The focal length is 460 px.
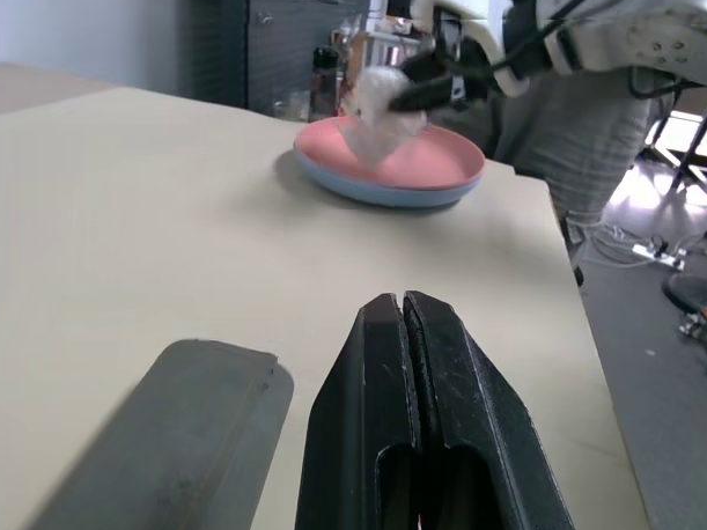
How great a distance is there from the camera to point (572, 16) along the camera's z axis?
11.90 inches

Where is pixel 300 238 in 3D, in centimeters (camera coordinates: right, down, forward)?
(-3.9, -1.9, 34.2)

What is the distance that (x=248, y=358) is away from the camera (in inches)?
7.63

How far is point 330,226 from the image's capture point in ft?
1.19

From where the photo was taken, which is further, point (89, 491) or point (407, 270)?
point (407, 270)

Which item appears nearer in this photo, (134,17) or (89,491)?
(89,491)

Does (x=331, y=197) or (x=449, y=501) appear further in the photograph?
(x=331, y=197)

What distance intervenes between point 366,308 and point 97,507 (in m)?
0.12

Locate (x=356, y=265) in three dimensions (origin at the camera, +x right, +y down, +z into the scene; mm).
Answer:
(3, 0, 320)

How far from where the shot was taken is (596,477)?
0.668 ft

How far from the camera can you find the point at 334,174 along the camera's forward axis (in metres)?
0.40

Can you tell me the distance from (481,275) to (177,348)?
221 mm

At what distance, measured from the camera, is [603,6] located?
29.4cm

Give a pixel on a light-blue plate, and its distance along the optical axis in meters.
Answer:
(381, 196), 0.393 meters

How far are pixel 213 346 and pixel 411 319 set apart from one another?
5.46 inches

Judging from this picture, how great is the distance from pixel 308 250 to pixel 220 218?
78 millimetres

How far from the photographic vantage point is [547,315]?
306 millimetres

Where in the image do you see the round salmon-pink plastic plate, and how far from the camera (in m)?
(426, 159), 0.511 m

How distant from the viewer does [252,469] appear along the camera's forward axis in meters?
0.17
